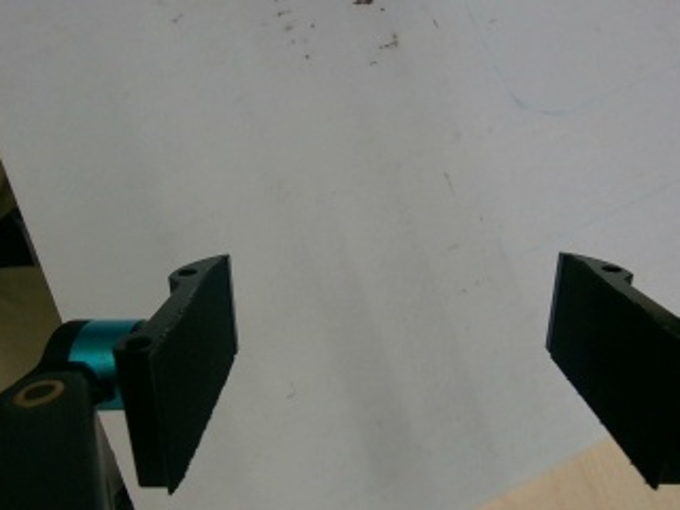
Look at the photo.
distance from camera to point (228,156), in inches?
10.9 inches
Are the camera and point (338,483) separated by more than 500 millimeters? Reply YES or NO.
NO
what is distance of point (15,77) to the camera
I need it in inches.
10.7 inches
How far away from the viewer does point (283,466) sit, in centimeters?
26.0 centimeters
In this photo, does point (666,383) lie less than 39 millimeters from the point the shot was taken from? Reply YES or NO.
NO
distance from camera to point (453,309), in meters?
0.279 meters
